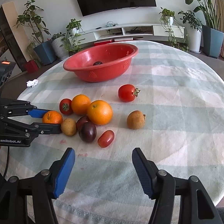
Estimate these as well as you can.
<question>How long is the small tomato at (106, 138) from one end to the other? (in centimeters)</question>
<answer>2.7cm</answer>
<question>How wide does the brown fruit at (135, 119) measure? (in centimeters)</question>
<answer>2.6cm</answer>
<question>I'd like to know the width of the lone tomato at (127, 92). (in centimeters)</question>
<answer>3.2cm</answer>
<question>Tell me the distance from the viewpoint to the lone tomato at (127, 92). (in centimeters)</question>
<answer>19.4cm</answer>
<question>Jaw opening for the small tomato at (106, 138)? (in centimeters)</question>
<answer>1.7cm</answer>
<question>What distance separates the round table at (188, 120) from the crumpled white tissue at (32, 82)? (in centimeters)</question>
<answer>48.3cm</answer>
